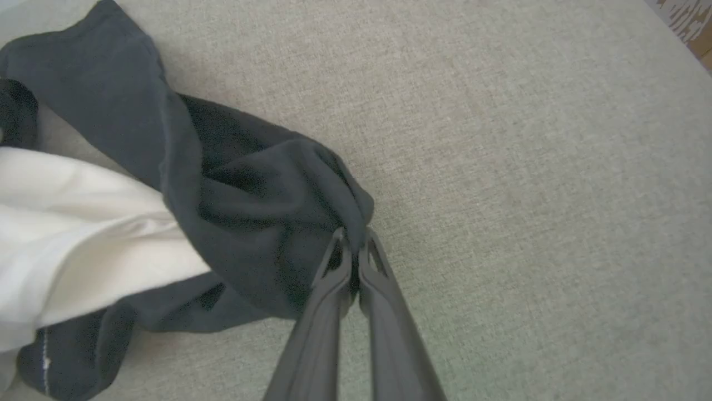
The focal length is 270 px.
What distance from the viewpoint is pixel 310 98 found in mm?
151

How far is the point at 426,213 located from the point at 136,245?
13.0 cm

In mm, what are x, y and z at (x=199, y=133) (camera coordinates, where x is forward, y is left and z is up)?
(138, 77, 33)

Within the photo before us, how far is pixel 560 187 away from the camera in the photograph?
131 mm

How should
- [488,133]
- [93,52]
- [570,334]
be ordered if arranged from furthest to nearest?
[93,52]
[488,133]
[570,334]

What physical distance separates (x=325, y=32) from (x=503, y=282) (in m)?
0.170

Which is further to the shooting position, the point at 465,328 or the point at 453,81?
the point at 453,81

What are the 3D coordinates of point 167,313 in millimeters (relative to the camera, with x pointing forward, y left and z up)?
(117, 80, -49)

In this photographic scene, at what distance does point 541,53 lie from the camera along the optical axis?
0.510 ft

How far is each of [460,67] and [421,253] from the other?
0.107m

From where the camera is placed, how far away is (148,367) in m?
0.125

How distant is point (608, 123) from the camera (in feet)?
0.459

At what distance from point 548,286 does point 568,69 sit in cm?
12.3

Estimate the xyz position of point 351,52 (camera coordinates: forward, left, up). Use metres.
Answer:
(0.160, 0.001, 0.087)

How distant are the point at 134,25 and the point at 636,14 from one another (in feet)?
1.104

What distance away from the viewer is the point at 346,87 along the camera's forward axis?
0.499 ft

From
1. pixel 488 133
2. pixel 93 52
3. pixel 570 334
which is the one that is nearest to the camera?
pixel 570 334

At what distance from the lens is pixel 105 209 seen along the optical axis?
12.3 centimetres

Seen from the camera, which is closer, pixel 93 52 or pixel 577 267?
pixel 577 267

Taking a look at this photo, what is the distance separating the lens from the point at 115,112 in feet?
0.525

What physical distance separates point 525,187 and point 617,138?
2.42 inches

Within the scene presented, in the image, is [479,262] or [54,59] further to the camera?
[54,59]

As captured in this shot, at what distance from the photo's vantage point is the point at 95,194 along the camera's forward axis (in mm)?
126
